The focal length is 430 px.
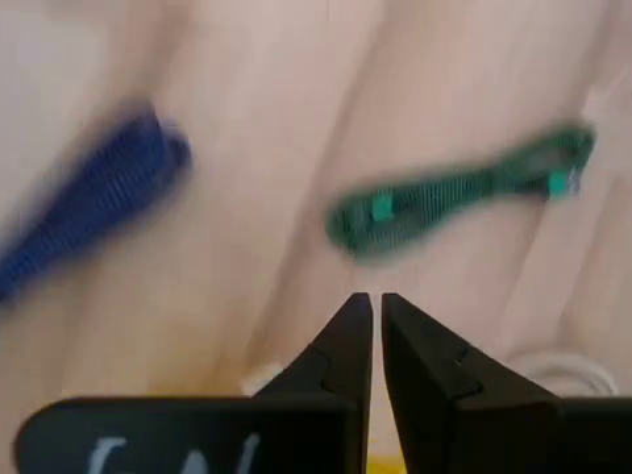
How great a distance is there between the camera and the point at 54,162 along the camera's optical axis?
0.160 m

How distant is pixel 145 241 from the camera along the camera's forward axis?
17.3cm

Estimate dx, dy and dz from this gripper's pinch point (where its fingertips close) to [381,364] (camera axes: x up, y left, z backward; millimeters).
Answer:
(-45, -17, -108)

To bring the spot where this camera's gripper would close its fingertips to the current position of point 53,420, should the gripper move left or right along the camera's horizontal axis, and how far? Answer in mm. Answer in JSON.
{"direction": "left", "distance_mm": 38}

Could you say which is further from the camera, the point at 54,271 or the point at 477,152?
the point at 477,152

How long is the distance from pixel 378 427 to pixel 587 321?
0.159 m

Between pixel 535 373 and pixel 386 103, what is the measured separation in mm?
187

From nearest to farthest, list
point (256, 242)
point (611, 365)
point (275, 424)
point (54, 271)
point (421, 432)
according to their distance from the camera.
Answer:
point (275, 424) → point (421, 432) → point (54, 271) → point (256, 242) → point (611, 365)

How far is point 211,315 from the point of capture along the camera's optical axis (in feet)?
0.607

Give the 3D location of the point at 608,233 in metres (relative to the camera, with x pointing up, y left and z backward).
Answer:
(0.002, -0.191, -0.265)

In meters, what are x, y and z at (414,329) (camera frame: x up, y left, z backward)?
(-0.018, -0.019, -0.081)

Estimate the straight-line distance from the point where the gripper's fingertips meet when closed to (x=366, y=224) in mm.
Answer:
93

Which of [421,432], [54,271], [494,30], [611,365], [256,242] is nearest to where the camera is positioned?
[421,432]

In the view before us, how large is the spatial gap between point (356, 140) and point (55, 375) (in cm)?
15.7

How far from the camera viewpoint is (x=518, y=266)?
0.242 meters

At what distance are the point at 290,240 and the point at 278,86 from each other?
6.7 cm

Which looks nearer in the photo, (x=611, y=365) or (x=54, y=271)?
(x=54, y=271)

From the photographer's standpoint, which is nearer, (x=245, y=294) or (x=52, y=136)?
(x=52, y=136)

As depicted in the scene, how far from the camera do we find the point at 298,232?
7.65 inches

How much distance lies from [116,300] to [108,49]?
9.5cm

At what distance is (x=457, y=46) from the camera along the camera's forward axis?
0.212m

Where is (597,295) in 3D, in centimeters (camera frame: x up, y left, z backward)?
(-3.9, -18.5, -26.8)

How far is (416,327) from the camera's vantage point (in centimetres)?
8.3

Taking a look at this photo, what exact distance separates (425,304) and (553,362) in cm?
10.9

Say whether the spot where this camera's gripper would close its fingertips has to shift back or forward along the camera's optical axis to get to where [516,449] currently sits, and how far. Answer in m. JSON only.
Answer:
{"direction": "back", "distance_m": 0.067}

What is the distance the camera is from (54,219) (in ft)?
0.501

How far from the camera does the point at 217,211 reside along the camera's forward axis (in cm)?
18.1
